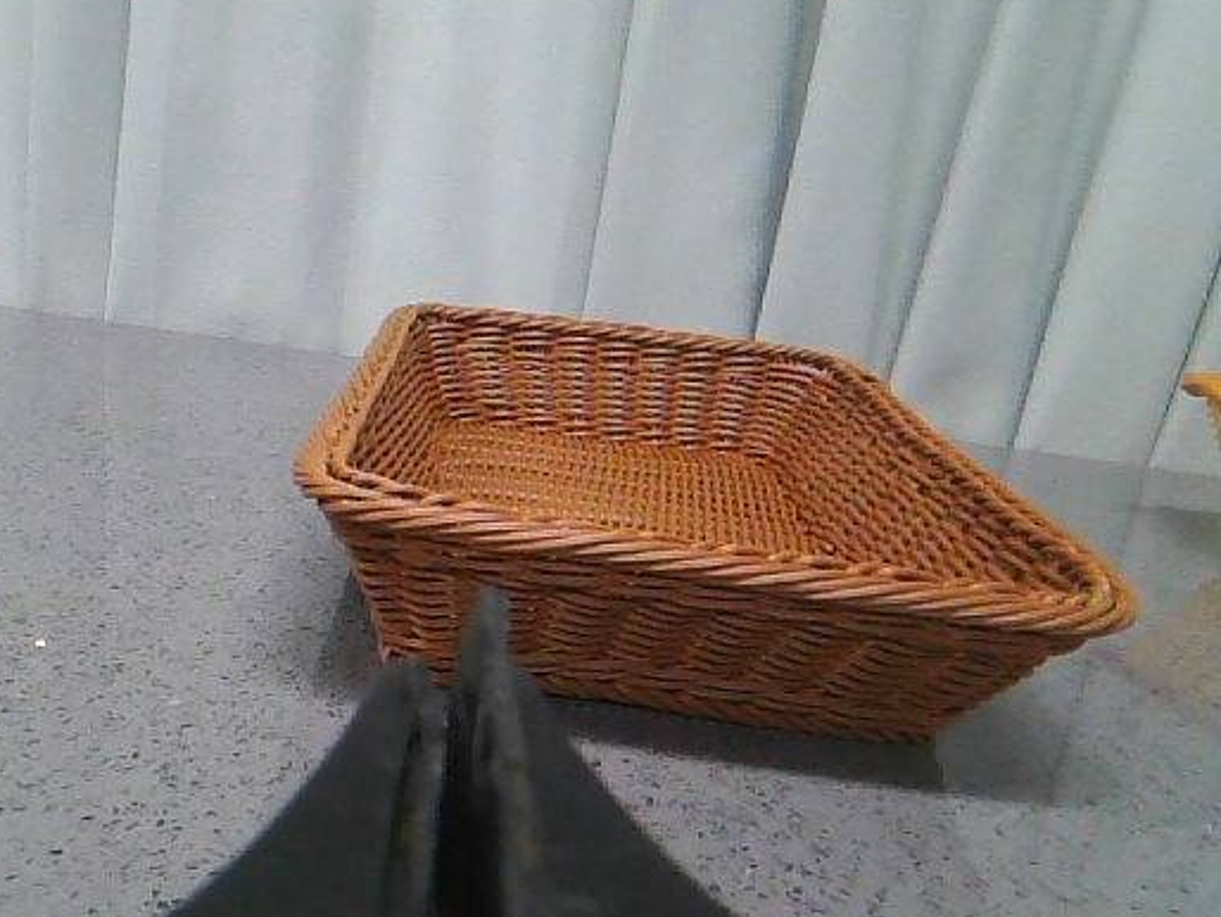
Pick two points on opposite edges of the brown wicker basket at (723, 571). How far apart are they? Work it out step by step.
Real size ~ 23.9 cm
Edge pixels: (295, 465), (1132, 587)
Apparent size = sqrt((1132 - 295)**2 + (587 - 465)**2) = 846 px
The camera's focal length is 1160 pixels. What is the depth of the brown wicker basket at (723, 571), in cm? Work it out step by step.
Depth = focal length * real size / apparent size = 1160 * 23.9 / 846 = 32.8 cm
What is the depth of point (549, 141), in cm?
74.1
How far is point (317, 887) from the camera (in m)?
0.072
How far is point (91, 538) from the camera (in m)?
0.436
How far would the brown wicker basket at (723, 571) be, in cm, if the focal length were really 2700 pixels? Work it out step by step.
Depth = focal length * real size / apparent size = 2700 * 23.9 / 846 = 76.3 cm
